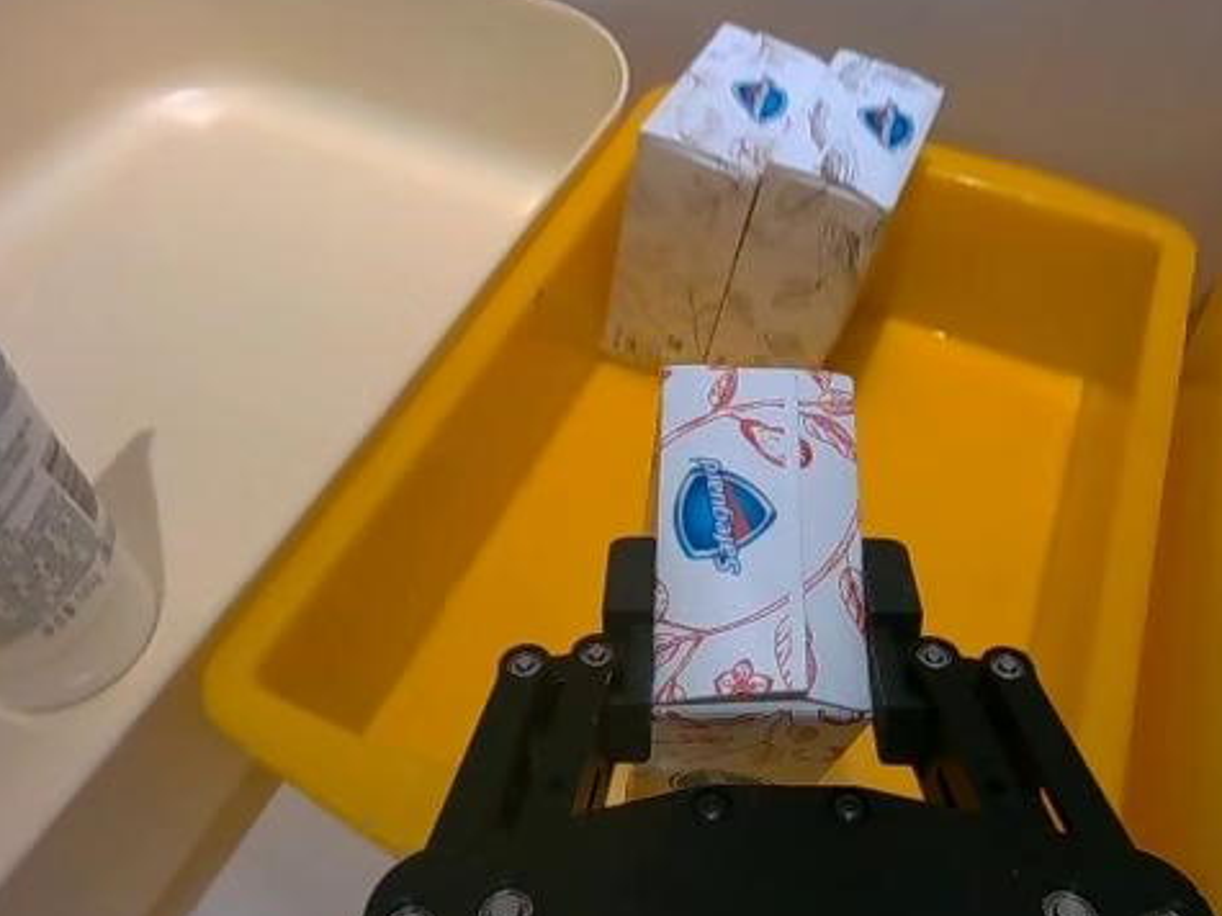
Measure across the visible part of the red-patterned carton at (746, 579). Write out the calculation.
Actual size ~ 3.1 cm
Edges: (657, 576), (861, 584)
Size in pixels = sqrt((861 - 657)**2 + (584 - 576)**2) = 204 px
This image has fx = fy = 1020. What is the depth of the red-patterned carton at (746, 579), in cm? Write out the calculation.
Distance = focal length * actual size / size in pixels = 1020 * 3.1 / 204 = 15.5 cm
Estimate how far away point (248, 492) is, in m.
0.314
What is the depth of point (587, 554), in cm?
30.3
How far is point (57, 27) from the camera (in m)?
0.387
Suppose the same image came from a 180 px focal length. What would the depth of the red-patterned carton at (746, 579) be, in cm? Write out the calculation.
Distance = focal length * actual size / size in pixels = 180 * 3.1 / 204 = 2.7 cm
